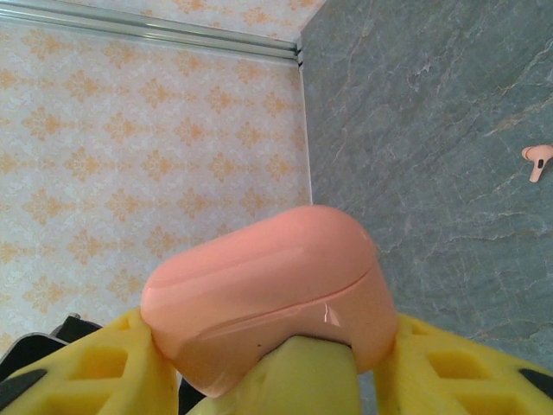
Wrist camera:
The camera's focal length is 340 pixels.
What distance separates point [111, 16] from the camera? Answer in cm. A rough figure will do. I'd say 61 centimetres.
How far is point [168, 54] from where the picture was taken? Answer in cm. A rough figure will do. Around 67 centimetres.
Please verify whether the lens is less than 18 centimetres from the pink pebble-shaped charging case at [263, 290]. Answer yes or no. Yes
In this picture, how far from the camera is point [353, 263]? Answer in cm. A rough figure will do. About 7 centimetres.
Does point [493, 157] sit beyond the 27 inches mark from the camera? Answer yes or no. No
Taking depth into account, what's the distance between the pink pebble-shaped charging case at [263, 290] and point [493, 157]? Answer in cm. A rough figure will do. Just about 33 centimetres.
